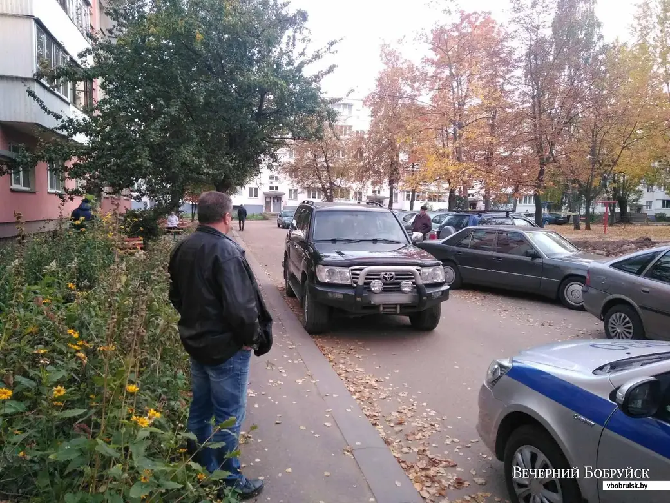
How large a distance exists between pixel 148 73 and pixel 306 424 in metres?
11.7

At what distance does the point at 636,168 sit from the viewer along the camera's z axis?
104 feet

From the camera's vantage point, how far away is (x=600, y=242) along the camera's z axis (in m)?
20.9

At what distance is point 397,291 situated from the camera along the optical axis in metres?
6.80

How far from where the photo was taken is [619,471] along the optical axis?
2455 millimetres

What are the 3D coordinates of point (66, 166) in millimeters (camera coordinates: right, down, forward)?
(-6914, -2183, 12586)

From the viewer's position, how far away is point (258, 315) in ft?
10.1

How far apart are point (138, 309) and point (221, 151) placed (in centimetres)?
1133

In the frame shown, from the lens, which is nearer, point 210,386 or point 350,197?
point 210,386

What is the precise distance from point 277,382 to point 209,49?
10827 millimetres

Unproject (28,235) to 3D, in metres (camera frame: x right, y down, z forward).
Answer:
(-4.28, -0.23, 6.81)

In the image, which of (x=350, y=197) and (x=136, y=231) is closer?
(x=136, y=231)

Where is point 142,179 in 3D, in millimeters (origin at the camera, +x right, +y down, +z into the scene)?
(-5163, -1922, 13070)

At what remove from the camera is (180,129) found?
1335 cm

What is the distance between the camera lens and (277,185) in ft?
243

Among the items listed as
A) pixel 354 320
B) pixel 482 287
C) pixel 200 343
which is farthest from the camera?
pixel 482 287

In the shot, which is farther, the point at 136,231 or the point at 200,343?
the point at 136,231

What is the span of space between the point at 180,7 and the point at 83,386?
12532 millimetres

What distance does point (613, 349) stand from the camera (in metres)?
3.35

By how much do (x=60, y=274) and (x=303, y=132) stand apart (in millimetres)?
11831

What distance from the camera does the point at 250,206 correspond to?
240 ft

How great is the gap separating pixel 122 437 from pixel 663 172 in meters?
44.2

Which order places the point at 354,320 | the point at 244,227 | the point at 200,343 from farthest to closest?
the point at 244,227
the point at 354,320
the point at 200,343
